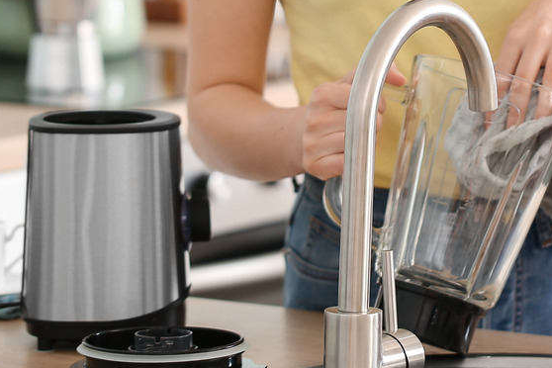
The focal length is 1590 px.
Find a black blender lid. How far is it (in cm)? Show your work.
Position in the image: (164, 358)
Opposite edges: (71, 366), (265, 366)
Span in pixels = 265 - 71 = 194 px
Real span ≈ 15.7 cm
Distance = focal length × real span / span in pixels = 1590 × 15.7 / 194 = 128.7 cm
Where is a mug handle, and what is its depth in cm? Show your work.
Position in the image: (8, 239)
Opposite edges: (8, 273), (17, 225)
Span in pixels = √((17 - 8)² + (273 - 225)²) = 49 px
Real span ≈ 5.0 cm
Distance = focal length × real span / span in pixels = 1590 × 5.0 / 49 = 162.2 cm
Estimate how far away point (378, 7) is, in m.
1.573
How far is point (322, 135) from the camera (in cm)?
138.2
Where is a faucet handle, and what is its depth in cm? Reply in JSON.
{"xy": [396, 338], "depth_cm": 117.6}
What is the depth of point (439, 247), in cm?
138.1
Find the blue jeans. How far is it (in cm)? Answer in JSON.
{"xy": [527, 289], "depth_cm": 160.0}
